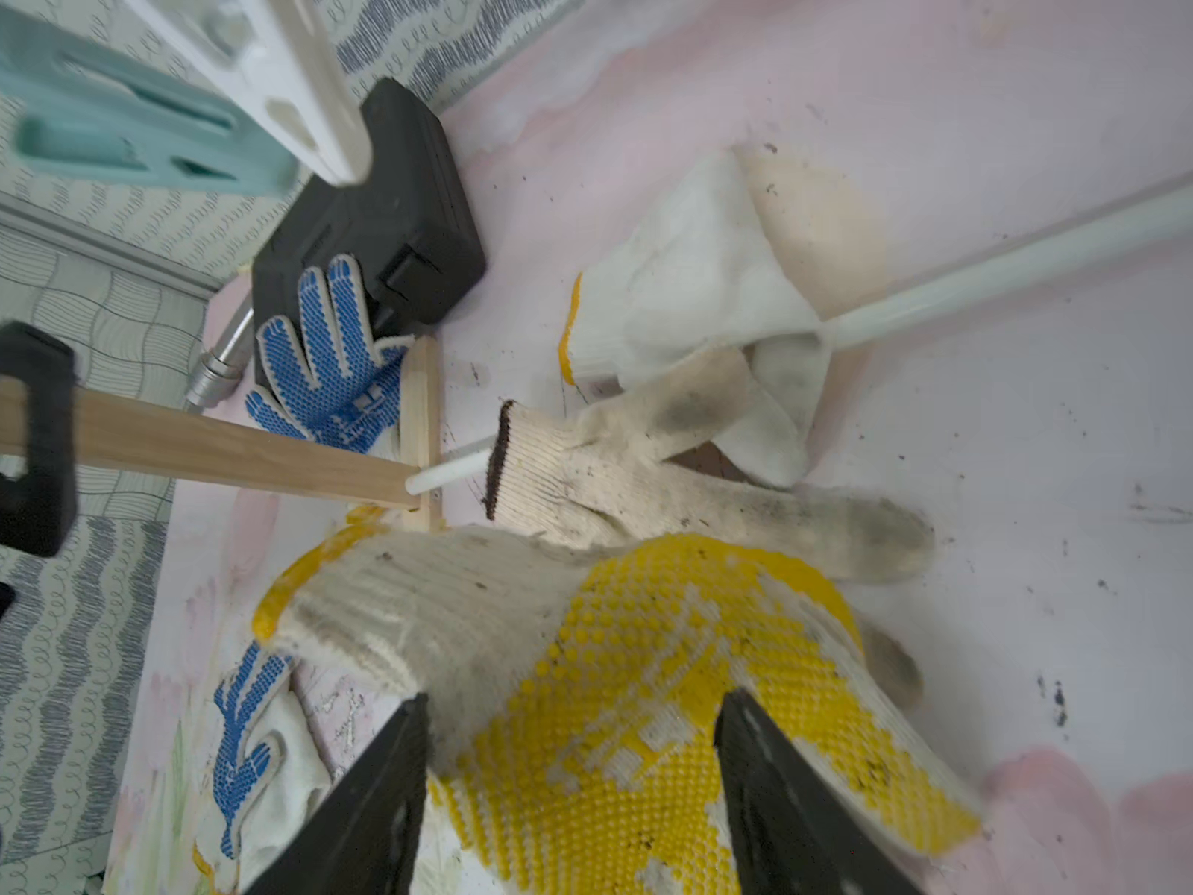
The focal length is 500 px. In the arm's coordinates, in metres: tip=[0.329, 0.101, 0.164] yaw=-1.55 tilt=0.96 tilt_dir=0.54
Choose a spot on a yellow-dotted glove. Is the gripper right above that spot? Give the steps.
Yellow-dotted glove: at (558, 790)
Spot straight below the gripper: (591, 718)
Offset right in the image ≈ -0.007 m
Offset up in the image ≈ -0.013 m
Image right, in the arm's axes = (cos(yaw), sin(yaw)) = (cos(-1.55), sin(-1.55)) = (0.021, -1.000)
Image up, in the arm's axes = (-sin(yaw), cos(yaw)) = (1.000, 0.021)
Move = offset right × image right + offset up × image up = -0.007 × (0.021, -1.000) + (-0.013) × (1.000, 0.021) = (-0.013, 0.007) m
Target = tip + move = (0.329, 0.101) + (-0.013, 0.007) = (0.316, 0.108) m
Distance to move = √((-0.013)² + 0.007²) = 0.015 m
Lined up (within 0.02 m)? 0.015 < 0.02, so yes
